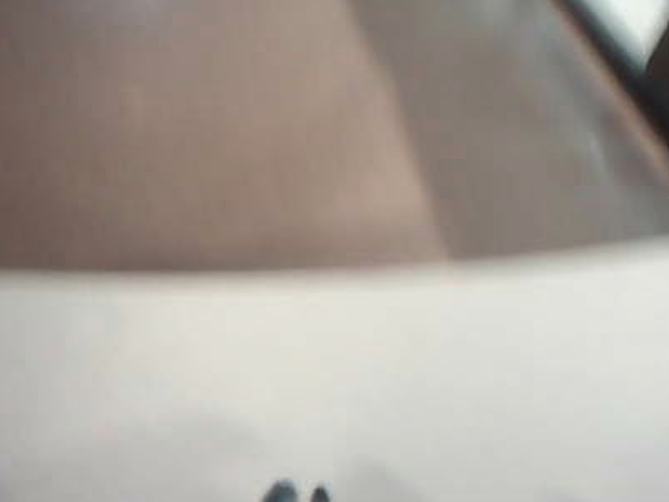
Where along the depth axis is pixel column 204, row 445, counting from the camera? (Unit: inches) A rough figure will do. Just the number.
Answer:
14
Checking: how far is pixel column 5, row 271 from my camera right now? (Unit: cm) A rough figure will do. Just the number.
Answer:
130
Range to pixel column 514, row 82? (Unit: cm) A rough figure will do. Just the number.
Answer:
196
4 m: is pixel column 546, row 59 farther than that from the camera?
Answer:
no
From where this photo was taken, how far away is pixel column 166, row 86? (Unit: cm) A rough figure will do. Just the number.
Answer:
170
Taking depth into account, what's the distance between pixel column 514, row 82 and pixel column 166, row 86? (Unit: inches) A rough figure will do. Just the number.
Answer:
35
